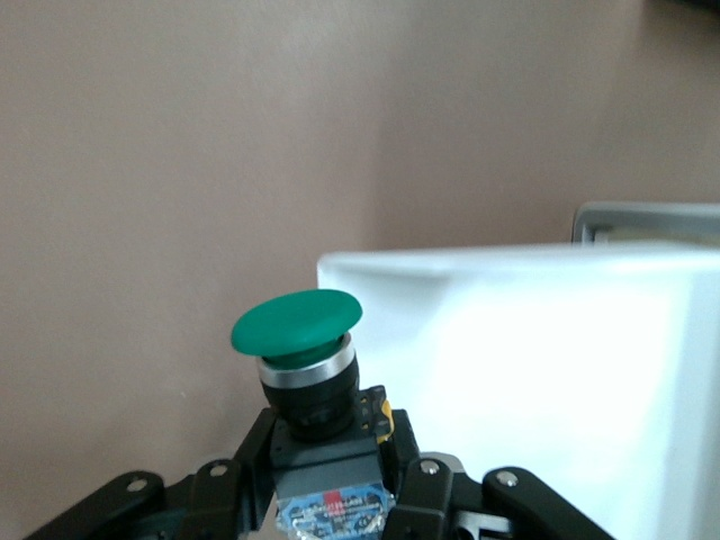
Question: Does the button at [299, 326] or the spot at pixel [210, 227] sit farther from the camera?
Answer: spot at pixel [210, 227]

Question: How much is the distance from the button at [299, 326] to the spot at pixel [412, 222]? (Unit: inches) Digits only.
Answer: 7.2

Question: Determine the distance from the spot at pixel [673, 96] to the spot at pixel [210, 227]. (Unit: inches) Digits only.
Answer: 12.5

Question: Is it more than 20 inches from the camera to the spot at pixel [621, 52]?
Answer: No

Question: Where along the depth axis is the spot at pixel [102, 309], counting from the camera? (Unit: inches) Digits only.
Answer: 11.0

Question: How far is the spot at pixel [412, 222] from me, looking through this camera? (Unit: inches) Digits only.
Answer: 11.4

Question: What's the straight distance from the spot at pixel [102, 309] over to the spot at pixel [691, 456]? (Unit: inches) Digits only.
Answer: 15.5

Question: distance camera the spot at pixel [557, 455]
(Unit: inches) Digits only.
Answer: 11.1

